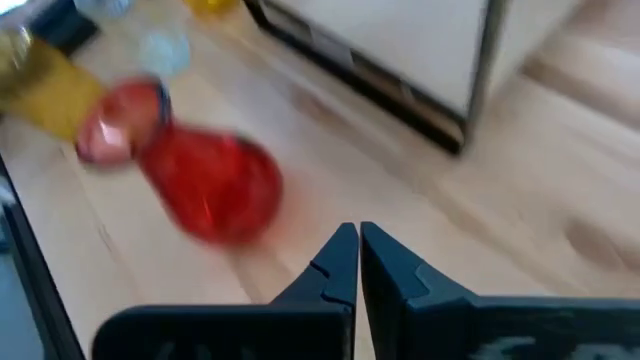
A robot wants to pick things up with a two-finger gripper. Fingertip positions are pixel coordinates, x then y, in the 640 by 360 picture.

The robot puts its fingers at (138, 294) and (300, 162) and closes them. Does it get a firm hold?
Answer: No

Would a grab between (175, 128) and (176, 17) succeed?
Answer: No

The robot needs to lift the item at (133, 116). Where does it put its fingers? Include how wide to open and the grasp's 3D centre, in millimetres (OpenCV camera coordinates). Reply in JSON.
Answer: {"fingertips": [[139, 218], [221, 104]], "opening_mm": 64, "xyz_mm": [-67, -10, 150]}

